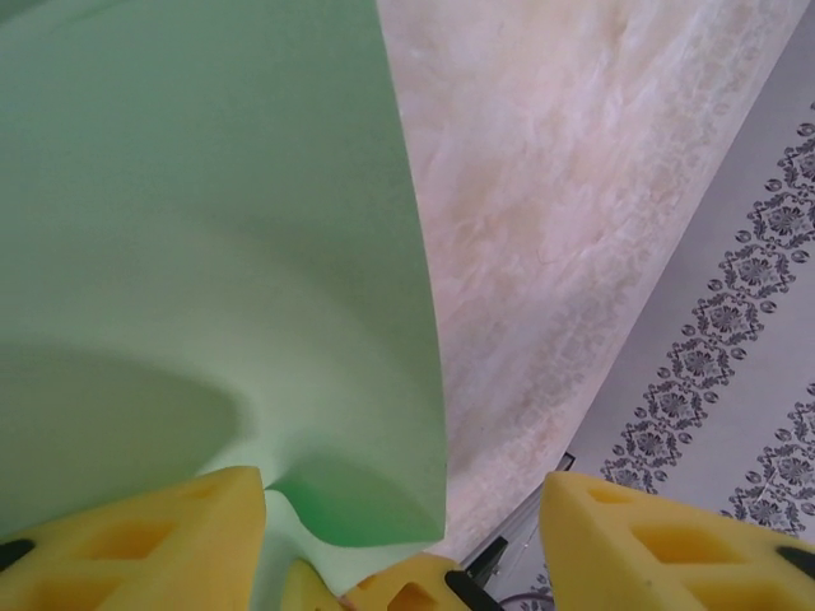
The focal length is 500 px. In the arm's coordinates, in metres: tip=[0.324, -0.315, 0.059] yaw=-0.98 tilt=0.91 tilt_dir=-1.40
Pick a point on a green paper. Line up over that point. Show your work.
Green paper: pixel (217, 304)
Where the gripper would land: (267, 381)
Offset right in the picture ≈ -0.004 m
Offset up in the picture ≈ 0.026 m
Picture right, in the arm's axes = (cos(yaw), sin(yaw)) = (cos(-0.98), sin(-0.98)) = (0.557, -0.830)
Picture up, in the arm's axes = (-sin(yaw), cos(yaw)) = (0.830, 0.557)
Move = offset right * picture right + offset up * picture up = -0.004 * (0.557, -0.830) + 0.026 * (0.830, 0.557) = (0.019, 0.018) m
New position = tip + move = (0.324, -0.315) + (0.019, 0.018) = (0.343, -0.297) m
Length of the move = sqrt(0.019^2 + 0.018^2) = 0.026 m
Lined up before moving (within 0.02 m)? 0.026 >= 0.02, so no
